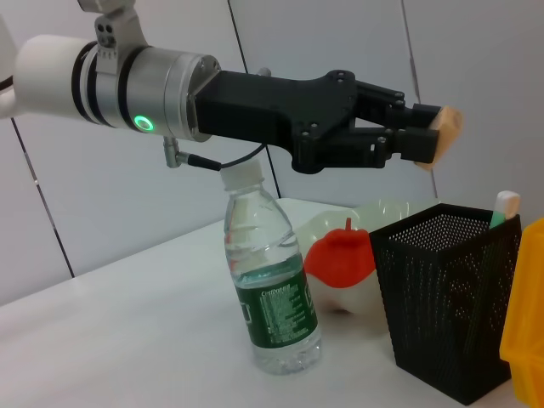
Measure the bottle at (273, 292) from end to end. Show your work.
True size ≈ 17.5 cm
Endpoints: (237, 165), (296, 372)
Size in pixels = √((296 − 237)² + (372 − 165)²) = 215 px
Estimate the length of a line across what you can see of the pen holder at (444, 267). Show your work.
True size ≈ 13.1 cm
Endpoints: (433, 387), (448, 205)
Size in pixels = √((448 − 433)² + (387 − 205)²) = 183 px
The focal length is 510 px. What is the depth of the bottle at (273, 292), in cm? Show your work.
Distance = focal length × true size / size in pixels = 510 × 17.5 / 215 = 41.5 cm
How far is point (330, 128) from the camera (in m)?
0.297
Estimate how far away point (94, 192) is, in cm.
86.4
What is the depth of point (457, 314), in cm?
32.4
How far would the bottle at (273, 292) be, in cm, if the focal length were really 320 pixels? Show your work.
Distance = focal length × true size / size in pixels = 320 × 17.5 / 215 = 26.0 cm
